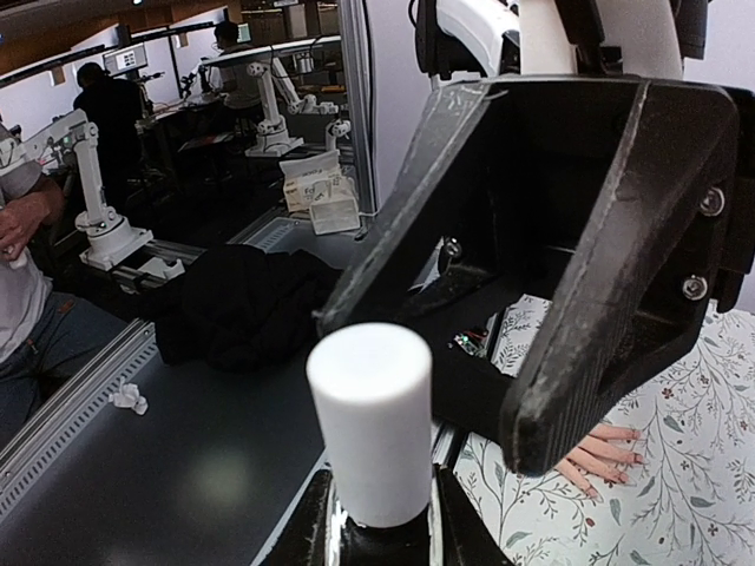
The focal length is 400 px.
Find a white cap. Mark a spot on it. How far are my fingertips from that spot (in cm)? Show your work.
Where the fingertips would meet: at (383, 486), depth ≈ 9.3 cm
White cap: at (368, 370), depth ≈ 4.4 cm
Forward = object depth − fingertip depth = 4.4 − 9.3 = -4.9 cm
Right of the fingertips ≈ -0.2 cm
Down from the fingertips ≈ -4.2 cm
Distance = √(forward² + right² + down²) = √((-4.9)² + (-0.2)² + (-4.2)²) = 6.5 cm
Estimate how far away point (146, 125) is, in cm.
256.9
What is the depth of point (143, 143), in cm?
272.4
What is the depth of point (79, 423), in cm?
44.5
